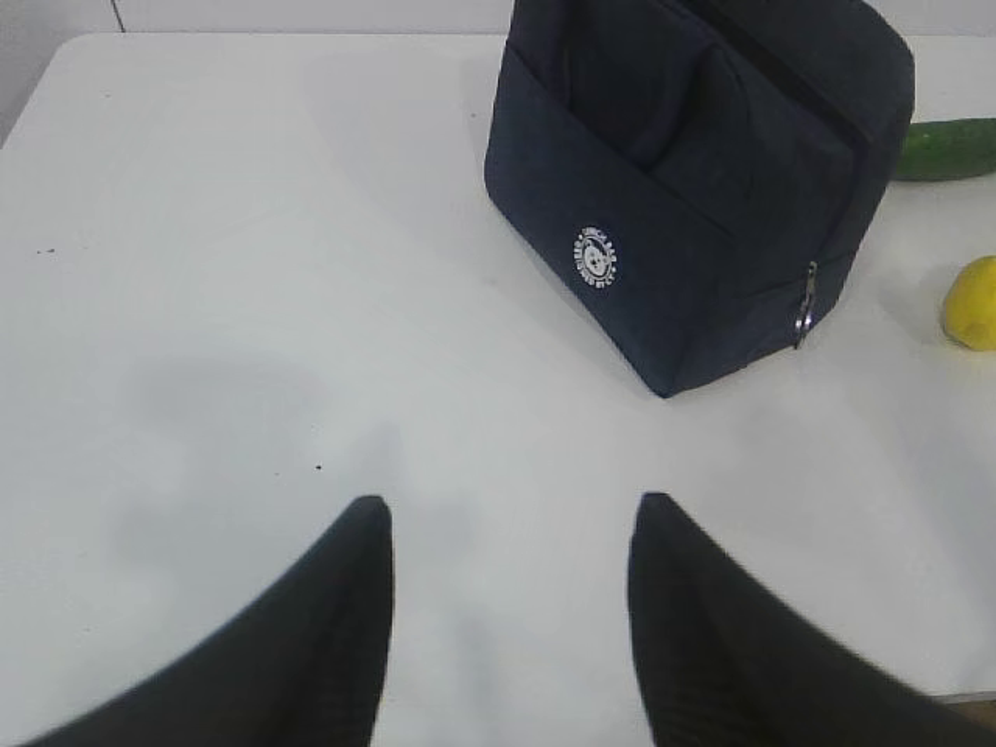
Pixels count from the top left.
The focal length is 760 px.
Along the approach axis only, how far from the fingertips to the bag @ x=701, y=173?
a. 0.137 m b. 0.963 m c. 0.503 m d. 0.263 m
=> d.
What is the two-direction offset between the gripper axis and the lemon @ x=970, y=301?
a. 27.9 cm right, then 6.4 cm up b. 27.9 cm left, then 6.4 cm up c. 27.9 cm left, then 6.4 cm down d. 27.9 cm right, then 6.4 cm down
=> d.
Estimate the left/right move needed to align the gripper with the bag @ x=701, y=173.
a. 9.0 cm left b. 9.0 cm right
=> b.
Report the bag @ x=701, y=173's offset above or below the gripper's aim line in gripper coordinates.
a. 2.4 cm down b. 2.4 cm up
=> b.
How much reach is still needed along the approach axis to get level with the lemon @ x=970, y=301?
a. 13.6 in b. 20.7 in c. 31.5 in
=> a.
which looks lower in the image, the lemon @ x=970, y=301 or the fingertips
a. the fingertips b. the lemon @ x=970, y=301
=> a.
